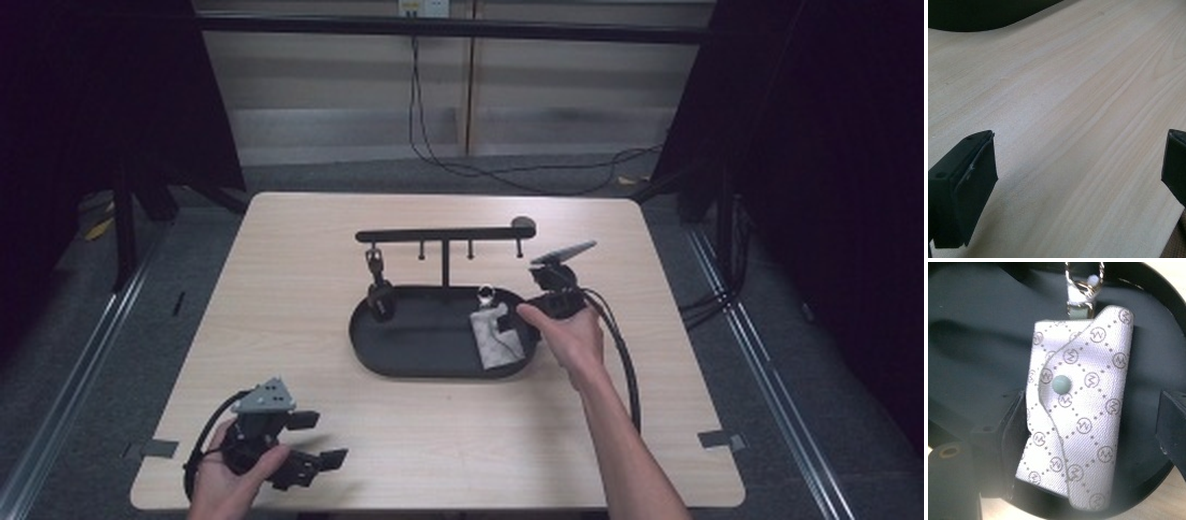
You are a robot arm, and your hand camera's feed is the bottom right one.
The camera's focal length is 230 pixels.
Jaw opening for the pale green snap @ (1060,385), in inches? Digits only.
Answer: 0.4
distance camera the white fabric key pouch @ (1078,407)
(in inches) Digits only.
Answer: 5.1
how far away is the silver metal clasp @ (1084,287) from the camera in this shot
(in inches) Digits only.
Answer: 5.4
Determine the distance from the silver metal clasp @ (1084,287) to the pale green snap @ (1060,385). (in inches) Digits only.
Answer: 2.4
